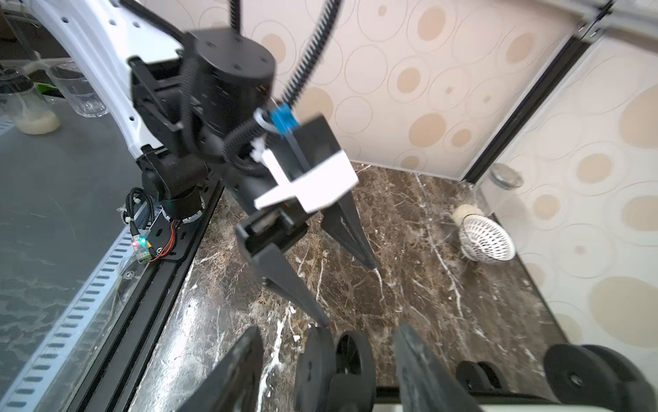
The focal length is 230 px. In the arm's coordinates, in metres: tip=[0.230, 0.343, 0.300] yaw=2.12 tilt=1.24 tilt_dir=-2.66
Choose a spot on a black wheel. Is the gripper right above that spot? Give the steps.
Black wheel: pixel (471, 376)
Going straight down, the gripper lands at: (280, 410)
Error right in the picture ~ 0.267 m
Error up in the picture ~ 0.040 m
Picture right, in the arm's axes = (cos(yaw), sin(yaw)) = (cos(2.12), sin(2.12)) = (-0.522, 0.853)
Picture up, in the arm's axes = (-sin(yaw), cos(yaw)) = (-0.853, -0.522)
Move = error right * picture right + error up * picture up = 0.267 * (-0.522, 0.853) + 0.040 * (-0.853, -0.522) = (-0.173, 0.207) m
Target = tip + move = (0.230, 0.343) + (-0.173, 0.207) = (0.057, 0.550) m
Length of the move = sqrt((-0.173)**2 + 0.207**2) = 0.270 m
Lined up (within 0.02 m)? 0.270 >= 0.02, so no
